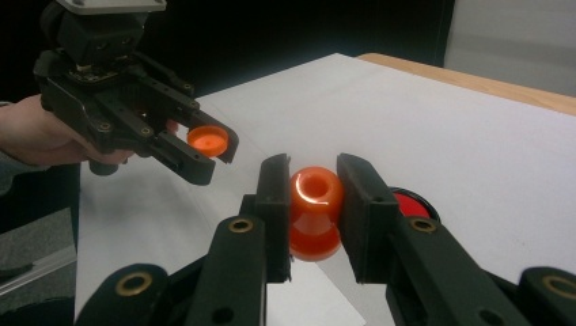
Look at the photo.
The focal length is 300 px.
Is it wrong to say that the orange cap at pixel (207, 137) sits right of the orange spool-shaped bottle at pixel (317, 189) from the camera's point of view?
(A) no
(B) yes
(B)

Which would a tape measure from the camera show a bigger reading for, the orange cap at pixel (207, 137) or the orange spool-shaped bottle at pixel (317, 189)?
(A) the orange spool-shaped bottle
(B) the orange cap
(B)

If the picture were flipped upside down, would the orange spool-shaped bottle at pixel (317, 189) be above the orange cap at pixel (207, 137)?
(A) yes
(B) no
(A)

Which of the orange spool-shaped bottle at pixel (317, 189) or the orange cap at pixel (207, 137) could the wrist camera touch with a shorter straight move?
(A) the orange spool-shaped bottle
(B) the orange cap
(A)

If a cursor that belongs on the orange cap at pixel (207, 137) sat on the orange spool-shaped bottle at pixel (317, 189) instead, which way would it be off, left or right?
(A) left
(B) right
(B)

